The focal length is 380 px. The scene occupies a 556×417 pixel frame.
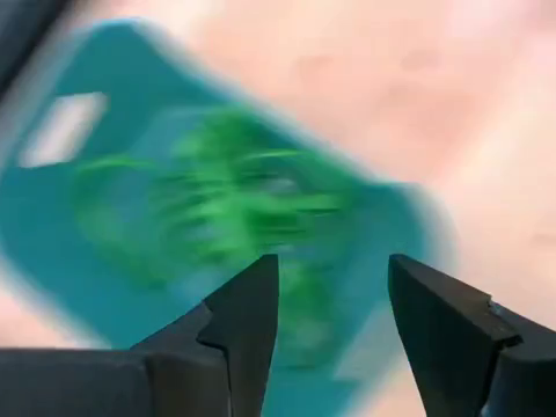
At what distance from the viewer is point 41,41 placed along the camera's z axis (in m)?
0.199

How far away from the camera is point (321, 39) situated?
0.183m

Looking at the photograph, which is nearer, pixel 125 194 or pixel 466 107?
pixel 466 107

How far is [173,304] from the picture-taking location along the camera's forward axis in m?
0.182

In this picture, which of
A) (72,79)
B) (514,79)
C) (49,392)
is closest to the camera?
(49,392)

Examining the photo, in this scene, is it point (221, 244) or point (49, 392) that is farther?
point (221, 244)

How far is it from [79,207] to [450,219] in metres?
0.170

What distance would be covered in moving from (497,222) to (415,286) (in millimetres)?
105

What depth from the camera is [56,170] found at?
0.166 m

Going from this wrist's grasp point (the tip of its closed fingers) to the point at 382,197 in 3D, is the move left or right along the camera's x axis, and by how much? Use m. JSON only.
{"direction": "right", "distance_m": 0.032}

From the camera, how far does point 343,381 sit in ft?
0.561

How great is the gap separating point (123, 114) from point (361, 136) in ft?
0.358

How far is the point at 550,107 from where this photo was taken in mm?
162

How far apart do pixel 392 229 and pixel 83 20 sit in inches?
7.71

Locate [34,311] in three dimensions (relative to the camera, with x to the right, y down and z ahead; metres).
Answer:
(-0.129, 0.055, 0.205)

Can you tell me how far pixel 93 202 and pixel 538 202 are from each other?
0.205m

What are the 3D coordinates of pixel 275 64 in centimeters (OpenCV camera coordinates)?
(-0.1, -7.2, 18.7)

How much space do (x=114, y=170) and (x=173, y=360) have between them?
0.163m

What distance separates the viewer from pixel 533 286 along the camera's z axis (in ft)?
0.522

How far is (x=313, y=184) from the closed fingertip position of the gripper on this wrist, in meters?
0.075

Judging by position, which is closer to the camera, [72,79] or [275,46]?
[72,79]

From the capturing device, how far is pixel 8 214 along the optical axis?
14.5 cm

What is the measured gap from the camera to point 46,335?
20.2 cm

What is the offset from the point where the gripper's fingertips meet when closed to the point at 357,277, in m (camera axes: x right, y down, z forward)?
(0.020, 0.012, 0.063)

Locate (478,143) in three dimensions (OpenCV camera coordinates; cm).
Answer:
(9.2, -3.0, 16.7)

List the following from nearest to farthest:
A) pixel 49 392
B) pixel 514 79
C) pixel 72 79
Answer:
1. pixel 49 392
2. pixel 72 79
3. pixel 514 79

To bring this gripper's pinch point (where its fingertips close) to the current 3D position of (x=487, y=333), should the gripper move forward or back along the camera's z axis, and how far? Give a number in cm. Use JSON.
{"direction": "back", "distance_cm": 4.9}
